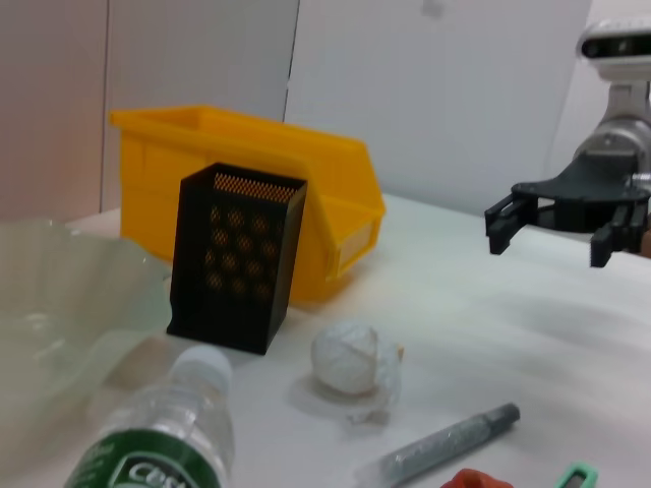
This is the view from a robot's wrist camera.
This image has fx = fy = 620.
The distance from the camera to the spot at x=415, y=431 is 36.8 cm.
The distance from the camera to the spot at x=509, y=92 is 87.2 cm.
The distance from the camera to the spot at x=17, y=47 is 50.5 cm.
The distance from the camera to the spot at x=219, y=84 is 78.8 cm.
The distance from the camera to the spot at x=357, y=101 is 94.3 cm.
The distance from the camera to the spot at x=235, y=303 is 41.3 cm.
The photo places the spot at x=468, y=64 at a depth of 88.0 cm.
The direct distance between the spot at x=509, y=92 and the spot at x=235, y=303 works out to 61.6 cm.
